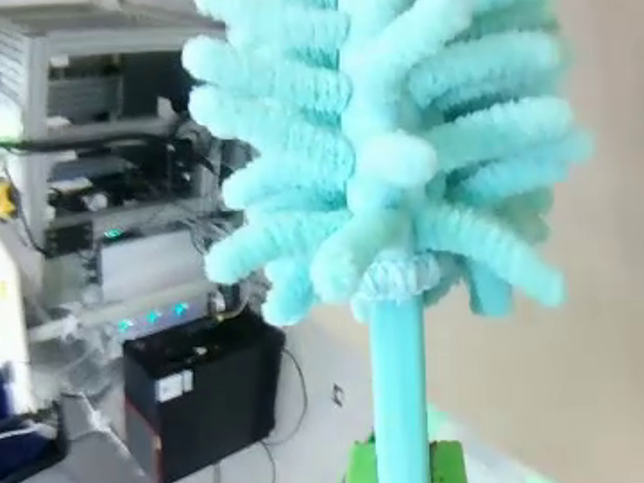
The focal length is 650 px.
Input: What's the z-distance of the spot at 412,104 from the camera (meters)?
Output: I'd say 0.099 m.
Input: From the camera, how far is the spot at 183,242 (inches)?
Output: About 87.3 in from the camera.
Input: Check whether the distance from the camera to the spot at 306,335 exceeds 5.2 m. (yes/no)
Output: no
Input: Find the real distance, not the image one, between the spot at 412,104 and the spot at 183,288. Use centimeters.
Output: It comes to 218.0 cm.
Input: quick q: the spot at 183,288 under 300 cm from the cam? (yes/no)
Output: yes
